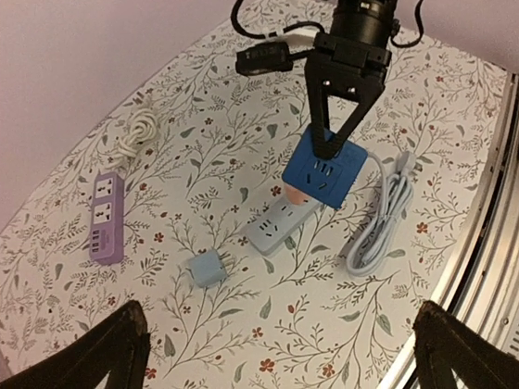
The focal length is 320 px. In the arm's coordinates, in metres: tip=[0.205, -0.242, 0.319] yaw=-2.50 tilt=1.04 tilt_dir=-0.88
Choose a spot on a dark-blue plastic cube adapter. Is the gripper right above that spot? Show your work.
Dark-blue plastic cube adapter: at (322, 171)
Going straight down, the gripper lands at: (301, 345)
Gap right in the image ~ 0.025 m
Gap up in the image ~ 0.136 m
Image right, in the arm's axes = (cos(yaw), sin(yaw)) = (cos(-2.50), sin(-2.50)) = (-0.801, -0.598)
Image up, in the arm's axes = (-sin(yaw), cos(yaw)) = (0.598, -0.801)
Move = gap right * image right + gap up * image up = 0.025 * (-0.801, -0.598) + 0.136 * (0.598, -0.801) = (0.061, -0.124) m
Target = tip + move = (0.205, -0.242) + (0.061, -0.124) = (0.266, -0.366) m
Distance to move = sqrt(0.061**2 + (-0.124)**2) = 0.138 m
Lined up (within 0.02 m)? 0.138 >= 0.02, so no
